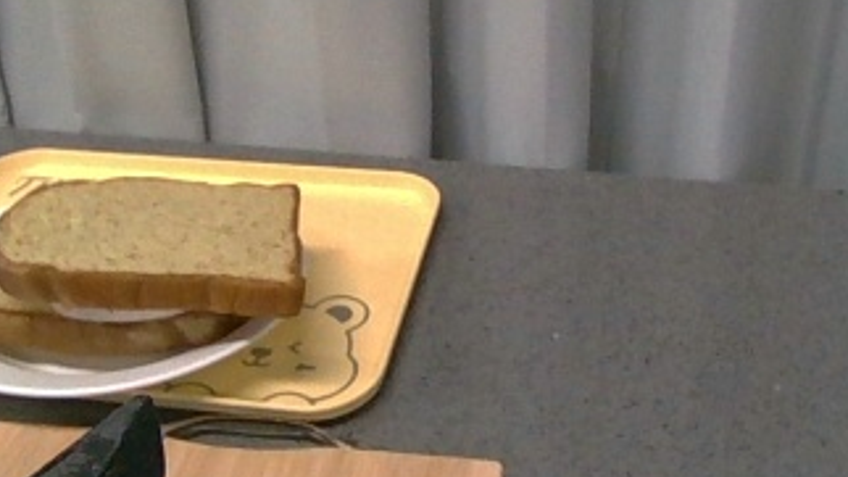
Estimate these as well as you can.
1. how much further does the gripper need to advance to be level with the yellow tray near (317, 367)
[A] 34 cm
[B] 16 cm
[C] 74 cm
[A]
2. For the yellow tray, what's the left/right correction for the gripper?
[A] 9 cm left
[B] 9 cm right
[A]
